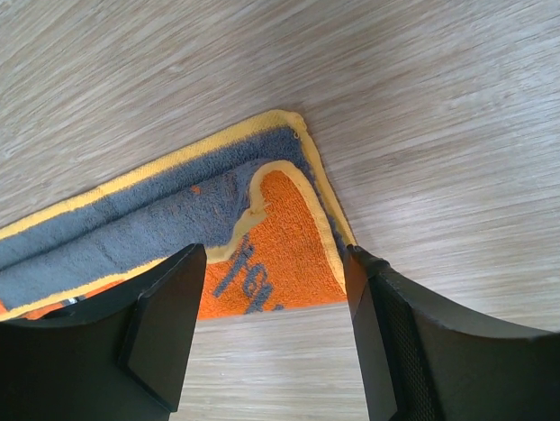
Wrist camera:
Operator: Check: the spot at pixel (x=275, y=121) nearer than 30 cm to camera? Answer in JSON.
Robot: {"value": true}
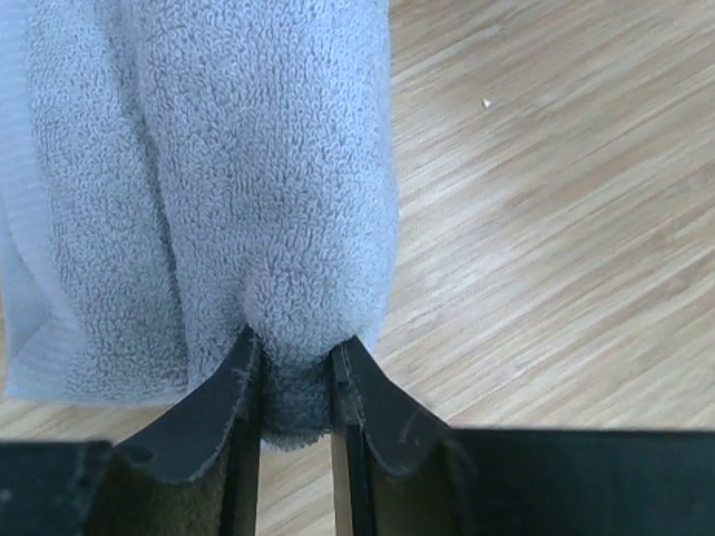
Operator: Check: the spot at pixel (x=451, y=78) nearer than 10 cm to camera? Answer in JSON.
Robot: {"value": false}
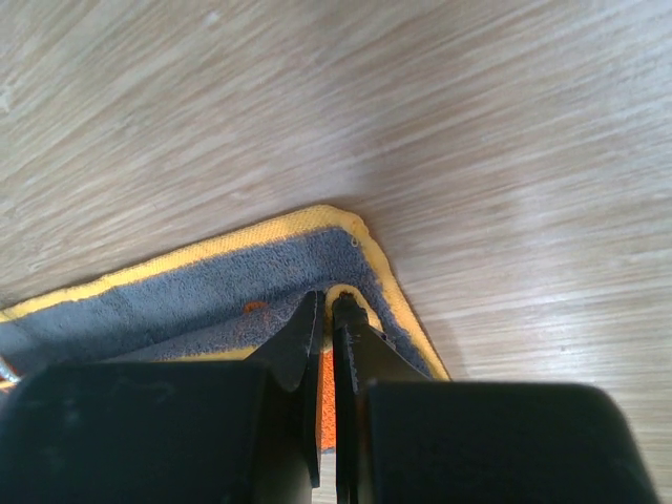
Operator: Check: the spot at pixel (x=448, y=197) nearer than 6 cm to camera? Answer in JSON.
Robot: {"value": false}
